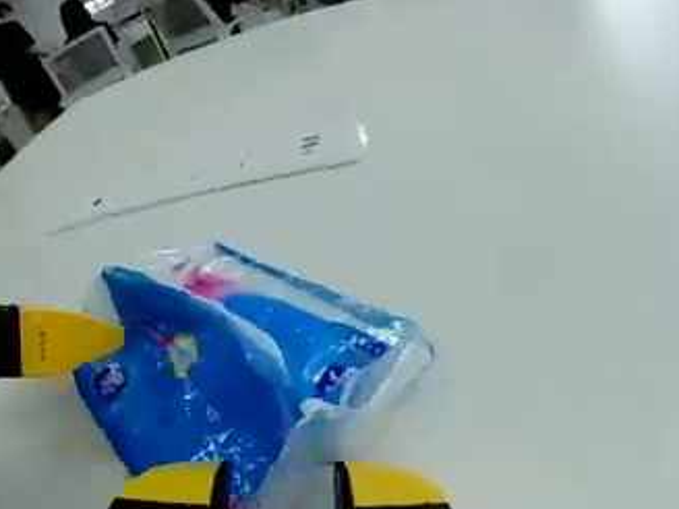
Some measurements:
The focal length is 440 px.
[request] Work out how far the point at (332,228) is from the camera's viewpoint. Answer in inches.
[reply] Roughly 9 inches.
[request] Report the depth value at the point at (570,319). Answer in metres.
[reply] Depth: 0.15 metres.
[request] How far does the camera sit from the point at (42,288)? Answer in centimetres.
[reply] 27 centimetres, roughly.
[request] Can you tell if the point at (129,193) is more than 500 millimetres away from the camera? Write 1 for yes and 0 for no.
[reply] 0
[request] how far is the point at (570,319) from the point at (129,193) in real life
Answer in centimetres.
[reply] roughly 34 centimetres
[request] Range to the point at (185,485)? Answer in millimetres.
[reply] Close to 81 millimetres.
